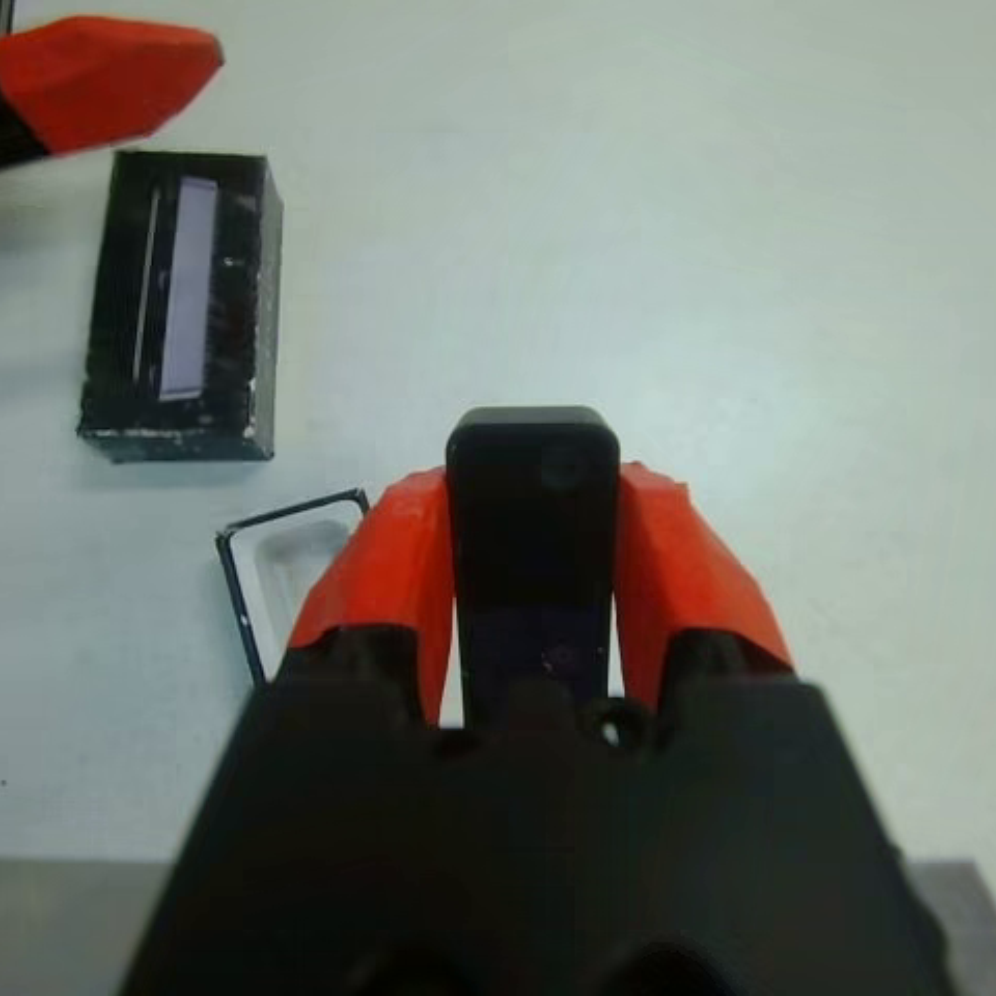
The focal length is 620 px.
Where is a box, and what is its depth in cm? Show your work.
Pixel: (183, 330)
Edge pixels: (174, 459), (186, 155)
Apparent size = sqrt((186 - 174)^2 + (459 - 155)^2) = 304 px
True size ≈ 10.8 cm
Depth = focal length * true size / apparent size = 620 * 10.8 / 304 = 22.0 cm
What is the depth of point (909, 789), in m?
0.226
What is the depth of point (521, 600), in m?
0.114
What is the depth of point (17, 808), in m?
0.186
